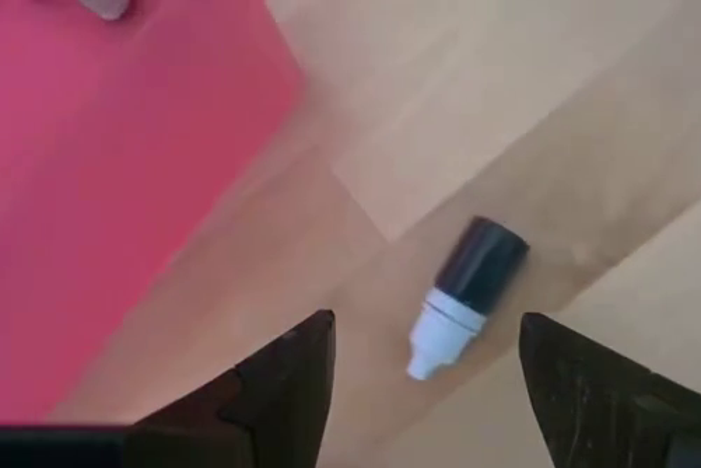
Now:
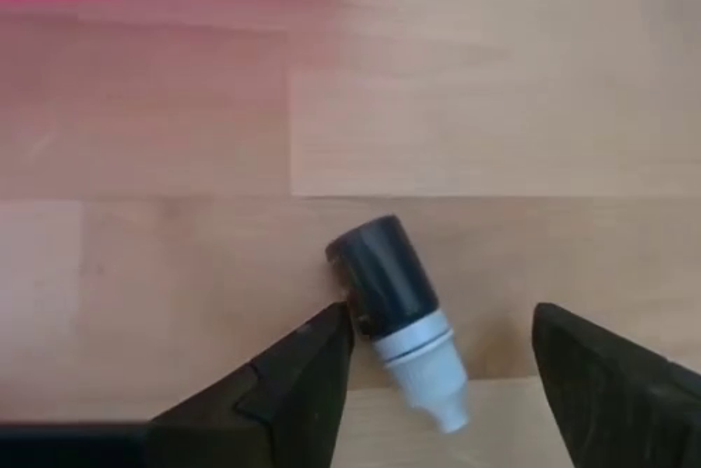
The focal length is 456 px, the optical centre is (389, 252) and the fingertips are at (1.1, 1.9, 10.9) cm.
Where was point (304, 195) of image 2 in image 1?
[398, 235]
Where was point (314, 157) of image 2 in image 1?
[386, 207]
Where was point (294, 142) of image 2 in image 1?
[367, 207]
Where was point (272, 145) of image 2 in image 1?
[356, 219]
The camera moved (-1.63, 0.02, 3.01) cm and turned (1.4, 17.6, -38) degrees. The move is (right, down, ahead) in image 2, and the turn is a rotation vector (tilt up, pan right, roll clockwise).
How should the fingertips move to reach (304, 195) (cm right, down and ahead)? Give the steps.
Match in image 1: (398, 235)
Lens distortion: small
With the camera's turn undone = (398, 235) rotated by (-1.4, -17.6, 38) degrees = (270, 208)
Disparity in x = 270 - 304 = -34 px
Pixels from centre = 270 - 389 = -119 px
Depth = (focal length * move right - pixels from centre * move ahead) / disparity = (456 * (-1.63) - (-119) * 3.01) / (-34) = (-743.28 - (-358.19)) / (-34) = -385.09 / (-34) = 11.3 cm
Right of the camera = (x - centre x) * depth / focal length = (304 - 389) * 11.3 / 456 = -2.1 cm
Down from the camera = (y - centre y) * depth / focal length = (195 - 252) * 11.3 / 456 = -1.4 cm
Offset = (right, down, depth) - fingertips = (-2.1, -1.4, 11.3) - (1.1, 1.9, 10.9) = (-3.2, -3.3, 0.4) cm
Between the fingers? no
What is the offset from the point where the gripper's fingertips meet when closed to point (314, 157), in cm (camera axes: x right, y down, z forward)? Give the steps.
Match in image 1: (386, 207)
Lens distortion: small
With the camera's turn undone = (386, 207) rotated by (-1.4, -17.6, 38) degrees = (279, 178)
Disparity in x = 279 - 314 = -35 px
Pixels from centre = 279 - 389 = -110 px
Depth = (focal length * move right - pixels from centre * move ahead) / disparity = (456 * (-1.63) - (-110) * 3.01) / (-35) = (-743.28 - (-331.1)) / (-35) = -412.18 / (-35) = 11.8 cm
Right of the camera = (x - centre x) * depth / focal length = (314 - 389) * 11.8 / 456 = -1.9 cm
Down from the camera = (y - centre y) * depth / focal length = (157 - 252) * 11.8 / 456 = -2.5 cm
Offset = (right, down, depth) - fingertips = (-1.9, -2.5, 11.8) - (1.1, 1.9, 10.9) = (-3.0, -4.4, 0.9) cm
Between the fingers? no
